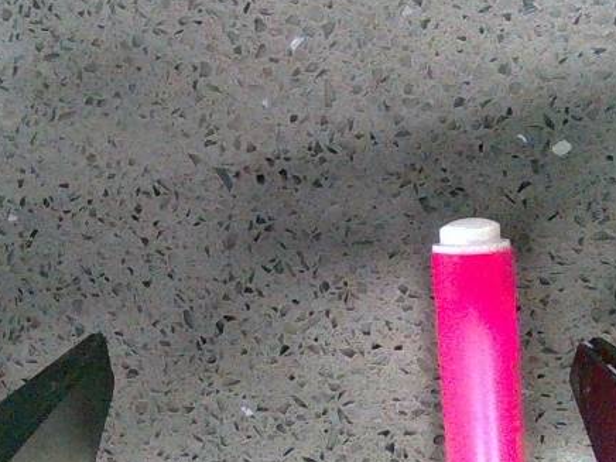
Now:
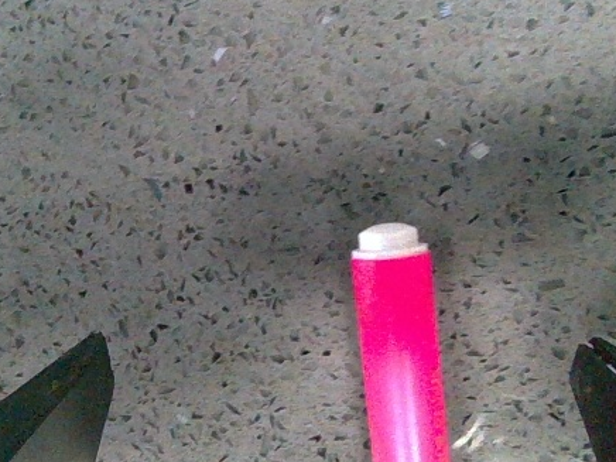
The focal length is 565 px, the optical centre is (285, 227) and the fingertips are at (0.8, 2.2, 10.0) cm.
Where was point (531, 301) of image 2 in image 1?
[610, 299]
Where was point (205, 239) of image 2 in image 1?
[276, 230]
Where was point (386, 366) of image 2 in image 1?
[465, 362]
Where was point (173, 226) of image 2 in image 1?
[243, 217]
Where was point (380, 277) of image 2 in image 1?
[462, 273]
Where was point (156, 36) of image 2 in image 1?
[230, 23]
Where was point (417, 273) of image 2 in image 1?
[500, 269]
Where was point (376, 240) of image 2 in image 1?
[458, 235]
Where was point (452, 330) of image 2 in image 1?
[528, 327]
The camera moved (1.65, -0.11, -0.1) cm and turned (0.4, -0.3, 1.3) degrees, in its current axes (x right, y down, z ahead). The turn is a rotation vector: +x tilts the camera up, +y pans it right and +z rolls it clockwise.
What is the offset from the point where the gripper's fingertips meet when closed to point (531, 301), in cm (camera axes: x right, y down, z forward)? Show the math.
Same point in image 1: (610, 299)
Lens distortion: small
Without the rotation = (610, 299) rotated by (-0.4, 0.3, -1.3) degrees = (616, 296)
Disparity in x = 616 − 531 = 85 px
Pixels from centre = 616 − 285 = 331 px
Depth = (focal length × move right − pixels from centre × move ahead) / disparity = (565 × 1.65 − 331 × (-0.1)) / 85 = (932.25 − (-33.1)) / 85 = 965.35 / 85 = 11.4 cm
Right of the camera = (x − centre x) × depth / focal length = (531 − 285) × 11.4 / 565 = 5.0 cm
Down from the camera = (y − centre y) × depth / focal length = (301 − 227) × 11.4 / 565 = 1.5 cm
Offset = (right, down, depth) − fingertips = (5.0, 1.5, 11.4) − (0.8, 2.2, 10.0) = (4.2, -0.7, 1.4) cm
Is that point where the fingertips would close? no
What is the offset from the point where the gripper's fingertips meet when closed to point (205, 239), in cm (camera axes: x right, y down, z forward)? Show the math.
Same point in image 1: (276, 230)
Lens distortion: small
Without the rotation = (276, 230) rotated by (-0.4, 0.3, -1.3) degrees = (279, 234)
Disparity in x = 279 − 205 = 74 px
Pixels from centre = 279 − 285 = -6 px
Depth = (focal length × move right − pixels from centre × move ahead) / disparity = (565 × 1.65 − (-6) × (-0.1)) / 74 = (932.25 − 0.6) / 74 = 931.65 / 74 = 12.6 cm
Right of the camera = (x − centre x) × depth / focal length = (205 − 285) × 12.6 / 565 = -1.8 cm
Down from the camera = (y − centre y) × depth / focal length = (239 − 227) × 12.6 / 565 = 0.3 cm
Offset = (right, down, depth) − fingertips = (-1.8, 0.3, 12.6) − (0.8, 2.2, 10.0) = (-2.6, -1.9, 2.6) cm
Is that point where the fingertips would close? no
